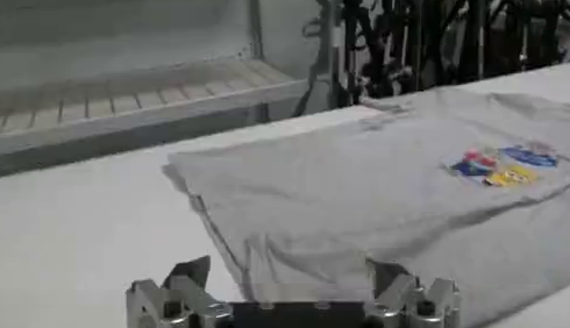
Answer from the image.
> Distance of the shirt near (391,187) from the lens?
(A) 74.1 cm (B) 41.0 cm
B
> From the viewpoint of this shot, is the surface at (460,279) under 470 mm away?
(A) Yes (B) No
A
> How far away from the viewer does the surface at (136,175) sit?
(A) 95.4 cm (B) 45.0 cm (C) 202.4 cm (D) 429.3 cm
B
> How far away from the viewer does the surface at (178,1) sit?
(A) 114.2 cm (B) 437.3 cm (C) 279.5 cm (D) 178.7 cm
A
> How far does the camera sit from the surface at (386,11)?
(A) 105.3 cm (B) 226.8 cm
A
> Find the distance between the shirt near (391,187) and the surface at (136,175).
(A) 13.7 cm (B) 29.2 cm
B
